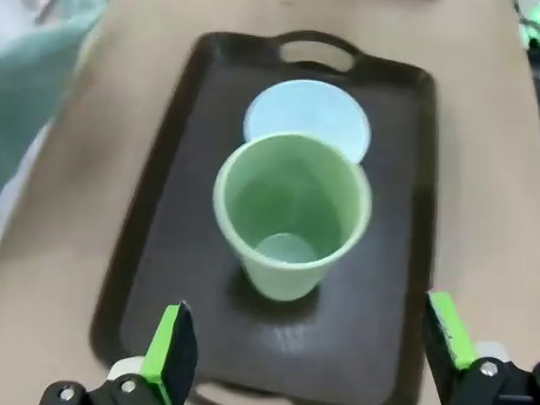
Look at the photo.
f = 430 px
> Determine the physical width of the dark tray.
approx. 11.3 inches
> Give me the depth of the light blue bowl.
approx. 15.7 inches
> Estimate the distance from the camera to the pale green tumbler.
approx. 14.3 inches
